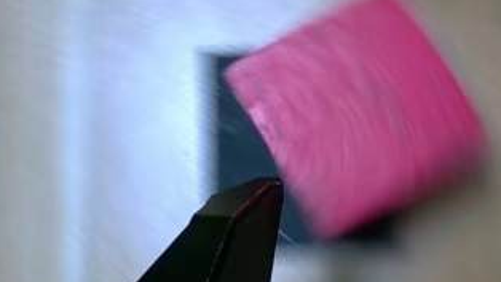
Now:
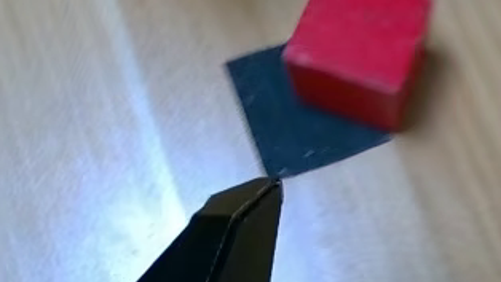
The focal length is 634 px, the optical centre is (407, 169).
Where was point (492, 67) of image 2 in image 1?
out of view
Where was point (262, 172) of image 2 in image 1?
hidden
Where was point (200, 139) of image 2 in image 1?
[148, 151]
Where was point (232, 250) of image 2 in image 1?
on the gripper
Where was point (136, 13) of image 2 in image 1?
out of view
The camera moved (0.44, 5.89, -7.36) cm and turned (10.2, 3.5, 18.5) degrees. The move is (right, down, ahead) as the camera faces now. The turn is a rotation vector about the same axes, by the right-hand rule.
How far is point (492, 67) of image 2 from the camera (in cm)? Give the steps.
In image 1: out of view, so can't triangulate
Depth ≈ 24.5 cm
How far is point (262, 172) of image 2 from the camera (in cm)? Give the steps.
In image 1: hidden, so can't triangulate
Depth ≈ 23.0 cm
